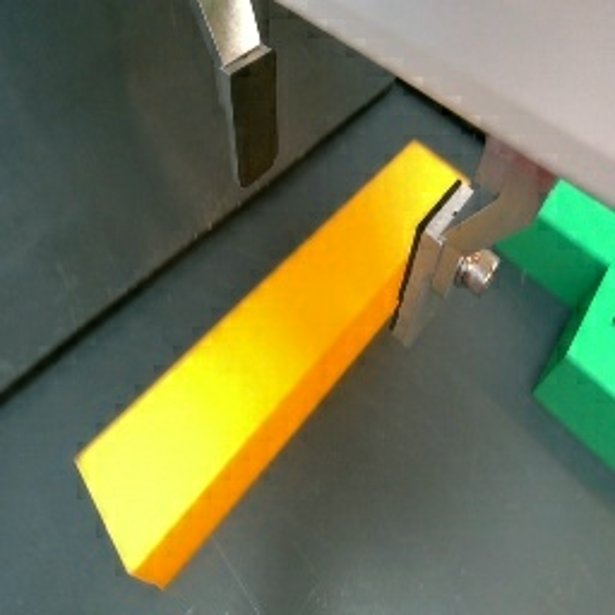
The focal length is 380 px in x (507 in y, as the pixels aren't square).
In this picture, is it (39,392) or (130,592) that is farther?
(39,392)

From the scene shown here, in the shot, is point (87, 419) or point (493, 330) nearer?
point (87, 419)

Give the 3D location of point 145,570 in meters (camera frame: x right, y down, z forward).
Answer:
(-0.050, 0.063, 0.121)

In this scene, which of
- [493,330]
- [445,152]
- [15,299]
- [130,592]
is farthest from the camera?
[445,152]

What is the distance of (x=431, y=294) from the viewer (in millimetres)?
125

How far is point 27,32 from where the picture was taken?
0.552ft

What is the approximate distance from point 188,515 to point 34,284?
0.381 ft

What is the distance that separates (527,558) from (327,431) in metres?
0.090

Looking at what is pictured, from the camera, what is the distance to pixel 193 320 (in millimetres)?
200

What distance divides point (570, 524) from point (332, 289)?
0.414 feet

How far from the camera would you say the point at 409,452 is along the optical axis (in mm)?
171

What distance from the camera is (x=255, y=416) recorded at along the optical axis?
0.453ft

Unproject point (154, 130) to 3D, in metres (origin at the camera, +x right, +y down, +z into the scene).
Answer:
(-0.077, -0.072, 0.199)

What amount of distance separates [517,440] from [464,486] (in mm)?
33

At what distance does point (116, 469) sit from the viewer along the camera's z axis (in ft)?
0.420

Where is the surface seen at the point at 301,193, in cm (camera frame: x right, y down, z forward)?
(0.1, -5.7, 24.5)

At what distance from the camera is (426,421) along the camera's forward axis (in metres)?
0.178

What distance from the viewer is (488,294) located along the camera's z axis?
212 millimetres

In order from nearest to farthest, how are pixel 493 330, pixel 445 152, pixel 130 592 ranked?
pixel 130 592 < pixel 493 330 < pixel 445 152

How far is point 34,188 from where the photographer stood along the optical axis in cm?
17.2

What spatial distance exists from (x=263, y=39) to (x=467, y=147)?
19.7 centimetres

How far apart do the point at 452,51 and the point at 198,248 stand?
18.2 centimetres
